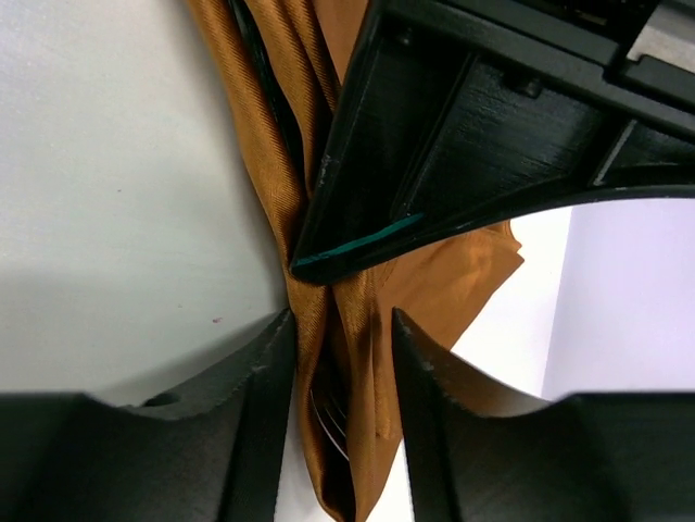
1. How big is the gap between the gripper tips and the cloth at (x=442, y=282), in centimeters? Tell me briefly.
Looks like 9.5 centimetres.
